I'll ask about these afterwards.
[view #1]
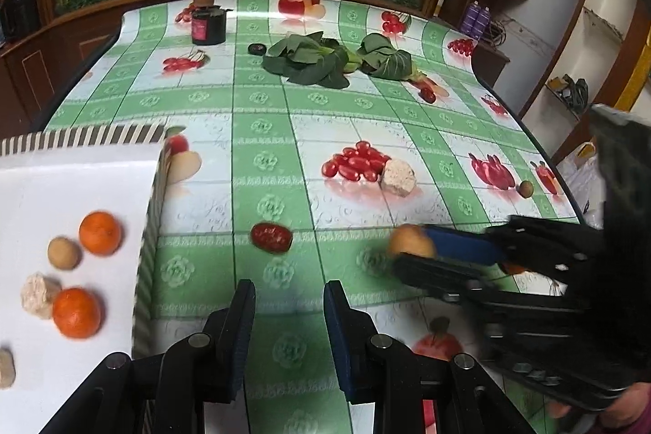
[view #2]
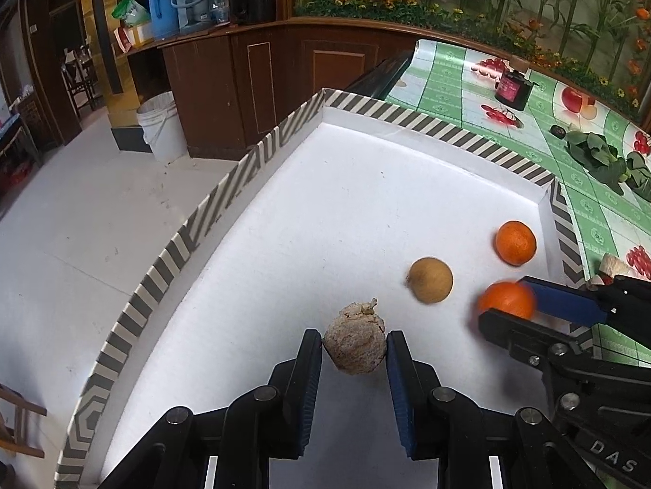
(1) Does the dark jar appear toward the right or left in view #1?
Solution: left
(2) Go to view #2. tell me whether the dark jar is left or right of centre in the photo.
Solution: right
